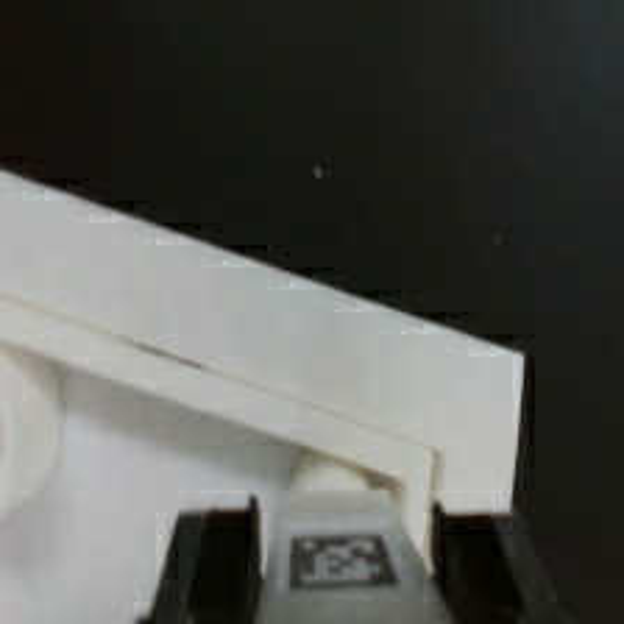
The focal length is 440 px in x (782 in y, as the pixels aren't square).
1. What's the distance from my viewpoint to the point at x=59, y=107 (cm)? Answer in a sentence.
From the lens, the point at x=59, y=107 is about 15.6 centimeters away.
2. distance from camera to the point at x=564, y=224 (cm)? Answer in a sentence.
The camera sees the point at x=564, y=224 at a depth of 15.2 centimeters.
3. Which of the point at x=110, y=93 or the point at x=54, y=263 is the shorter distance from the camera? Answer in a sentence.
Between the point at x=110, y=93 and the point at x=54, y=263, the one that comes first in depth is the point at x=54, y=263.
